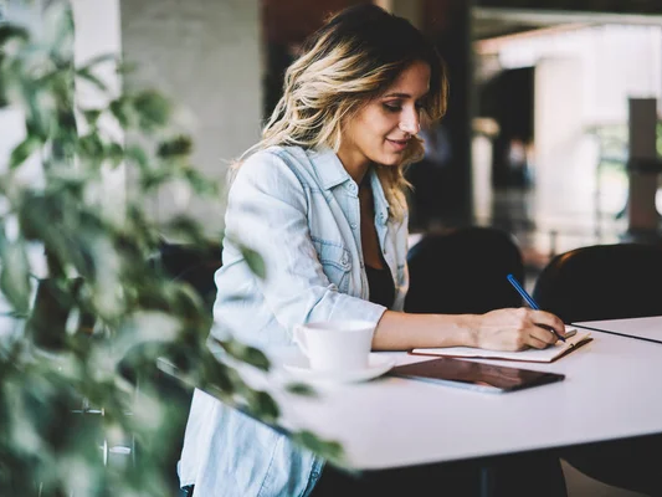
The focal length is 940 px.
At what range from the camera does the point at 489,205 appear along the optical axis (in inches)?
328

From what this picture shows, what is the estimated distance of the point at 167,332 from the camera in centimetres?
72

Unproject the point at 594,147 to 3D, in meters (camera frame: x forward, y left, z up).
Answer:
(8.72, -2.43, 0.93)

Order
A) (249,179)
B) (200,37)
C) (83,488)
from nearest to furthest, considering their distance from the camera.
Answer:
1. (83,488)
2. (249,179)
3. (200,37)

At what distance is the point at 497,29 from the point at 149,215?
769 centimetres

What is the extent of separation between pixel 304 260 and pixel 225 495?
48 cm

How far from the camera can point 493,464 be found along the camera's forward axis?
1176 millimetres

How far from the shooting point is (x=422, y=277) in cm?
301

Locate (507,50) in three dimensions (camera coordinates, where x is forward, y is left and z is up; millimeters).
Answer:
(8216, -1535, 1724)

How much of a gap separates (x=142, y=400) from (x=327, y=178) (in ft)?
4.81

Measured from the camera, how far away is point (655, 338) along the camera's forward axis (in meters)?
1.98

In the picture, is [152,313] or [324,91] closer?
[152,313]

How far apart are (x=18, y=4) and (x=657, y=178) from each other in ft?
23.3

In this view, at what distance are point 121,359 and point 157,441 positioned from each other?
80 millimetres

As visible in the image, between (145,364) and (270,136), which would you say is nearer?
(145,364)

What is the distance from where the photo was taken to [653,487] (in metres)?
2.10

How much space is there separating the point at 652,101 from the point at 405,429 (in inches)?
253

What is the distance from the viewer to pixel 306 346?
1603 mm

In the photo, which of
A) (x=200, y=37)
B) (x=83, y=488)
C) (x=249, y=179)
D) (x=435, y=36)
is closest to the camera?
(x=83, y=488)

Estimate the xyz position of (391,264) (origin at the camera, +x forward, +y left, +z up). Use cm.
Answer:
(233, -15, -4)

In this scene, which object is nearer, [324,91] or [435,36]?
[324,91]

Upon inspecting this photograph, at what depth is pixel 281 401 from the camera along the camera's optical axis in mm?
1385

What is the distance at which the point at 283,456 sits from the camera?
1.67m
